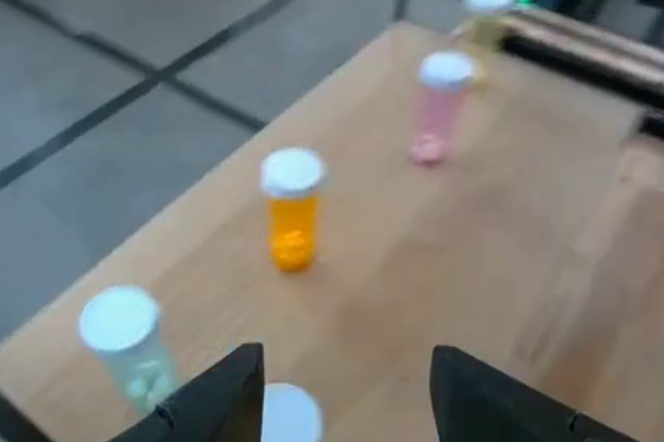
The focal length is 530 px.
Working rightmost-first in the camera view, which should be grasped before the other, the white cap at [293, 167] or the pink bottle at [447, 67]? the pink bottle
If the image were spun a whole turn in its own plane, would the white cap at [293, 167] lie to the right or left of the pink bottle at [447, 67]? left
